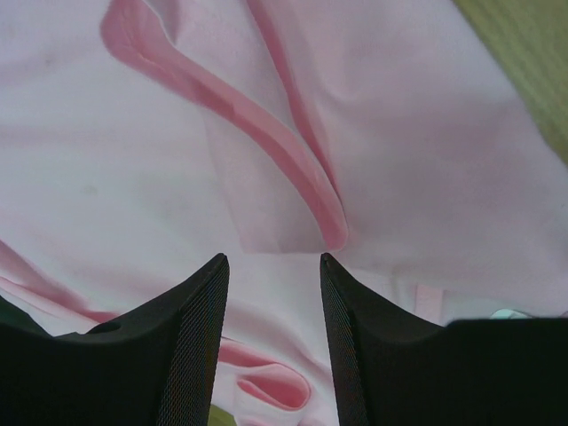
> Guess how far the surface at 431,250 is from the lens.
0.188 m
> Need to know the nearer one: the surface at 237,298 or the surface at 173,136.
the surface at 173,136
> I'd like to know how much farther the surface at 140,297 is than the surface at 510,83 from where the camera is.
0.117 m
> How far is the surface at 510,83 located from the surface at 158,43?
0.157 m
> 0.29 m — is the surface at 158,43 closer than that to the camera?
yep
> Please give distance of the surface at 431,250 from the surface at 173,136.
0.154 m
